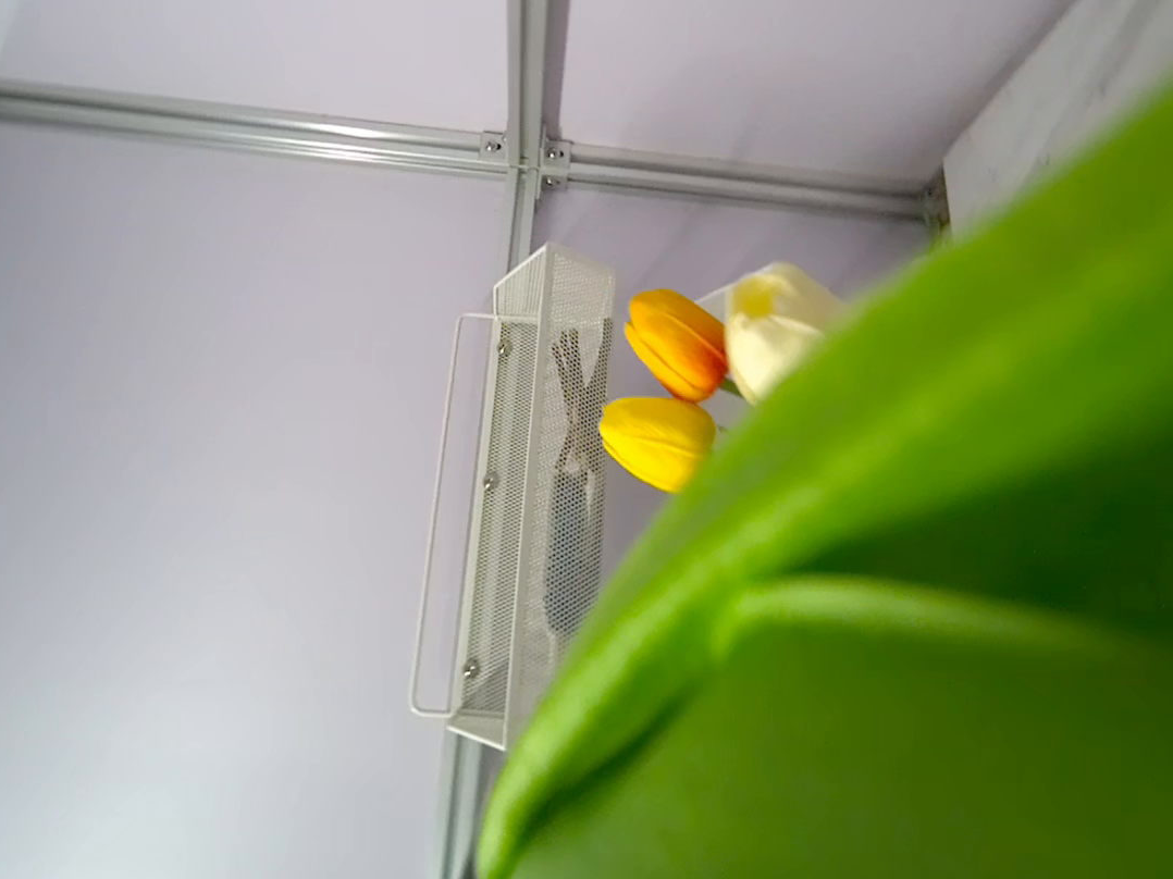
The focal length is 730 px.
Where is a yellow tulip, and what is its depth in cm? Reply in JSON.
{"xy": [662, 434], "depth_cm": 27.2}
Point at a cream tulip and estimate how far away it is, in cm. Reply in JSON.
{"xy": [785, 307], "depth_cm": 18.7}
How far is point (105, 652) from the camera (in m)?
0.591
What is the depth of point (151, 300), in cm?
68.3
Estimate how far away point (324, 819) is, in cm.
56.6
